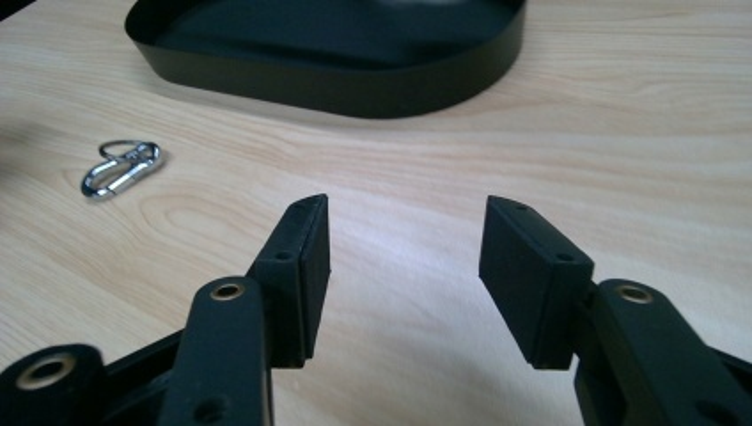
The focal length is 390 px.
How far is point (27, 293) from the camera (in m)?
0.185
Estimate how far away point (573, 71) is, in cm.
20.9
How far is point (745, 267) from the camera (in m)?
0.133
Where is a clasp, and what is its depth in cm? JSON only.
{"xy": [119, 167], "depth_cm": 22.8}
